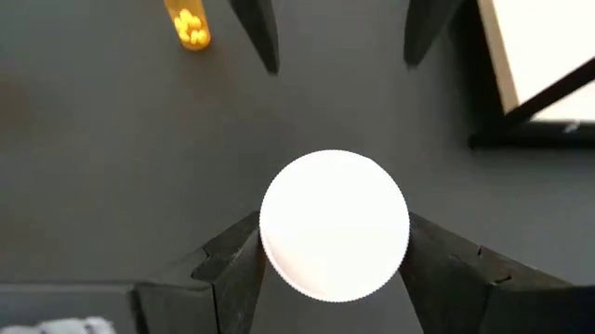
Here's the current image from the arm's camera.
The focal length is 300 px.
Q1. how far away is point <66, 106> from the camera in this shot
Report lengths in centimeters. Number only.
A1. 20.0

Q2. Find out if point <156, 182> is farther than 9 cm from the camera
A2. yes

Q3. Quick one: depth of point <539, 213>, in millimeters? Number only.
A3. 203

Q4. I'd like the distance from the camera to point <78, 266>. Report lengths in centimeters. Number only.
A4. 17.2

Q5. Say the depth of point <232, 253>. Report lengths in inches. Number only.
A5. 2.7

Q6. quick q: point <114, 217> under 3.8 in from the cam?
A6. no

